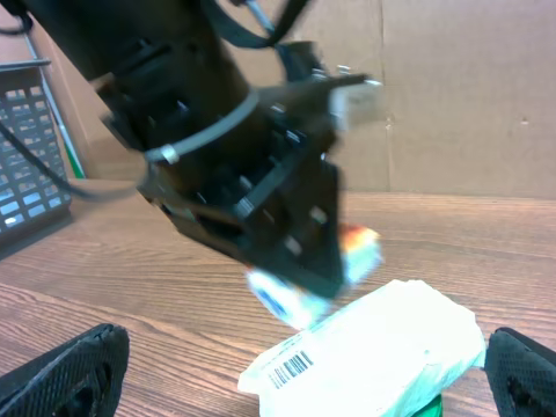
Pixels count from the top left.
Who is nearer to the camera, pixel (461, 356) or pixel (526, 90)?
Pixel (461, 356).

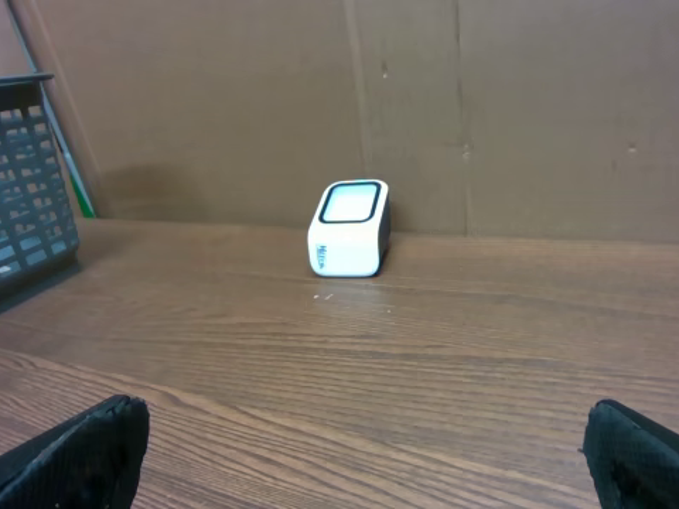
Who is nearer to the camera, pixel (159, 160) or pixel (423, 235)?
Pixel (423, 235).

